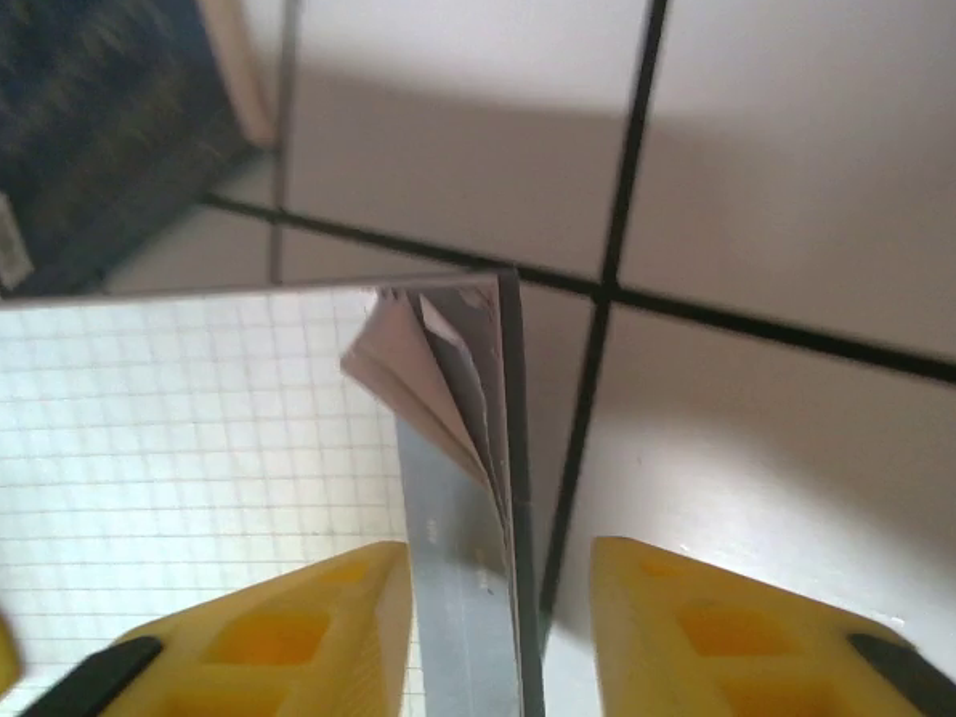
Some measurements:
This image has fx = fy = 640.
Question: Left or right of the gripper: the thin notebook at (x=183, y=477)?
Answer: left

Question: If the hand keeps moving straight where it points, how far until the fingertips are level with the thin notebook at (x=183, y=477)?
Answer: 0.3 inches ahead.

